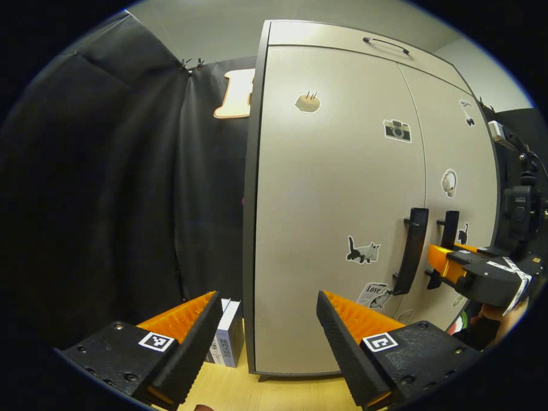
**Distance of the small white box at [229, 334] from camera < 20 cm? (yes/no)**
No.

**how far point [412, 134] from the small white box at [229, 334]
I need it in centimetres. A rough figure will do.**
About 61 cm.

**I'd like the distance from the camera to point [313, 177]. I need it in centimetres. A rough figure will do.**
Its depth is about 25 cm.

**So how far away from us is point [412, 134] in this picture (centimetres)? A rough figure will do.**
Roughly 23 cm from the viewpoint.

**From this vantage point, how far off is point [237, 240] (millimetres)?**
Around 717 mm.

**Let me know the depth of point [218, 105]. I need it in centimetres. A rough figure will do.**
The camera is 69 cm from point [218, 105].

